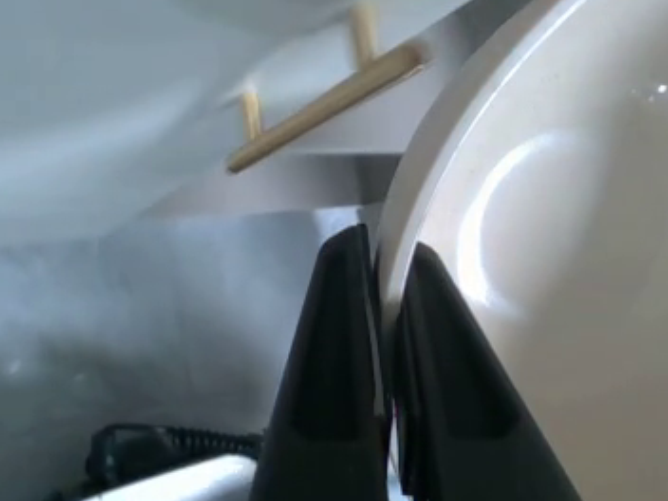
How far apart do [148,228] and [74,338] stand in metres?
0.176

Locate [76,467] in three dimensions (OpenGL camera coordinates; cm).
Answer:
(-33.0, -27.6, -76.6)

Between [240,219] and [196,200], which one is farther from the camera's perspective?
[240,219]

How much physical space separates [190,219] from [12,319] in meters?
0.268

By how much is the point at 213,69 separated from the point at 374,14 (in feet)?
0.207

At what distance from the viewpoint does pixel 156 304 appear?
844 mm

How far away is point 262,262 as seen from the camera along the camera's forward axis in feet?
3.101

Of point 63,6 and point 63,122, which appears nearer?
point 63,6

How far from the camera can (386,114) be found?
22.95 inches

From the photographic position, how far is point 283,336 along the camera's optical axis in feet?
3.128

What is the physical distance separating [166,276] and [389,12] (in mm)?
703

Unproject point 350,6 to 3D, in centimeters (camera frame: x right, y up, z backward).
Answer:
(0.4, 7.7, -20.1)

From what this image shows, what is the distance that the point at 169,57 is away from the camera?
0.214m

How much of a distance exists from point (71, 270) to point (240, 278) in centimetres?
23.7

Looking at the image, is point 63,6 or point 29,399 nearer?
point 63,6

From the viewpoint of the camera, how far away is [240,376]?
902mm

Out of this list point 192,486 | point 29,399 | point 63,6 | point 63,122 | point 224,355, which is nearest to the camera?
point 63,6

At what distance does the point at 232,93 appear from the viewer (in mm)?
267

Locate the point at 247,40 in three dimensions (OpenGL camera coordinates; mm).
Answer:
(-30, 70, -212)

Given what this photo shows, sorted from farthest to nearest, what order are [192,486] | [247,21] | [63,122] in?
1. [192,486]
2. [63,122]
3. [247,21]

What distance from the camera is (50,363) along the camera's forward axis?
0.761 meters

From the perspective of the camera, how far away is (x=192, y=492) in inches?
24.00

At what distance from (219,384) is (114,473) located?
295 mm
